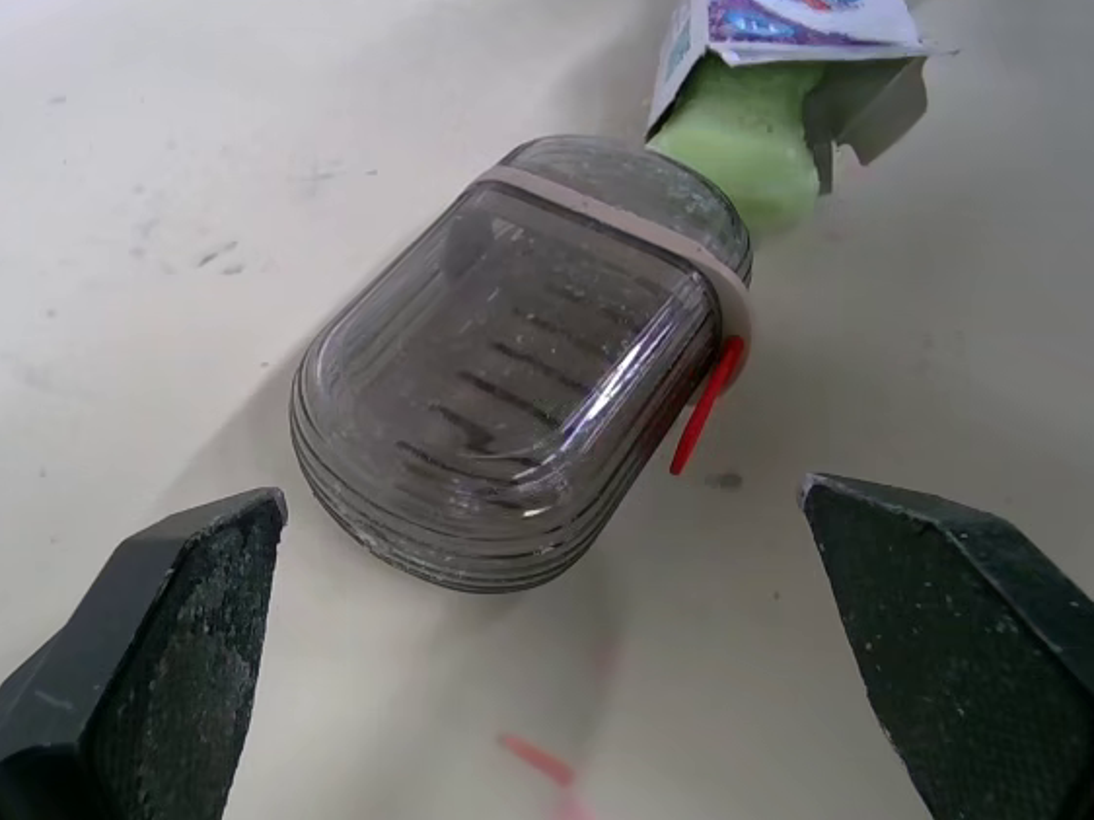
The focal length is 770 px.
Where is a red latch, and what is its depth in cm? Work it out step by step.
Location: (701, 408)
Edges: (673, 474), (742, 337)
Size in the image = √((742 − 673)² + (474 − 337)²) = 153 px
True size ≈ 3.2 cm
Distance from the camera = focal length × true size ÷ size in the image = 770 × 3.2 ÷ 153 = 16.1 cm
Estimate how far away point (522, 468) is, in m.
0.126
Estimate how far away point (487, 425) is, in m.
0.128
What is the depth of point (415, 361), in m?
0.135
